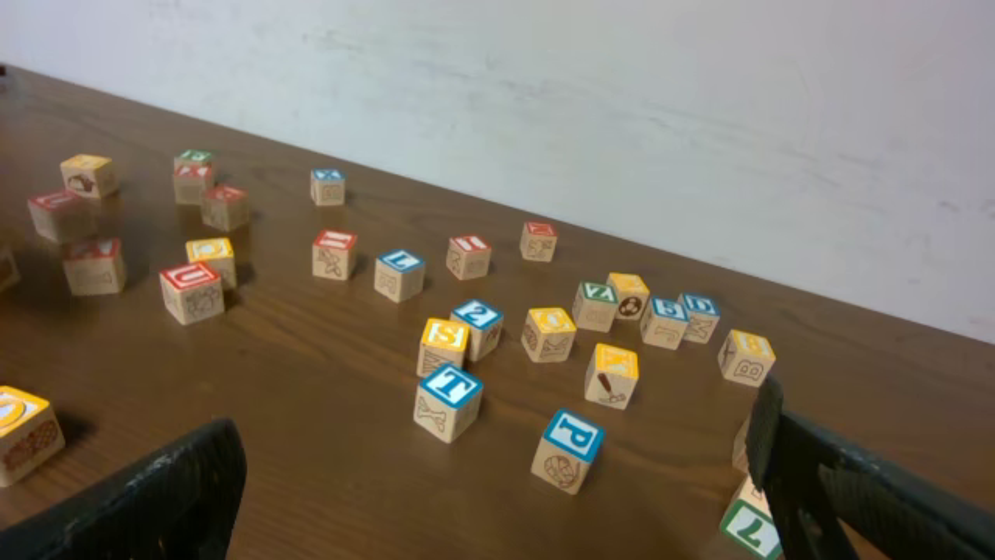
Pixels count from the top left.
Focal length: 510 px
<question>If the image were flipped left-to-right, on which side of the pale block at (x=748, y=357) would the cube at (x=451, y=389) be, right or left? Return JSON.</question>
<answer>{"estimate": "right"}</answer>
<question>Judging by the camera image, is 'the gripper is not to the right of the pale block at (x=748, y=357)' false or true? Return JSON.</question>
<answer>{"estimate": "true"}</answer>
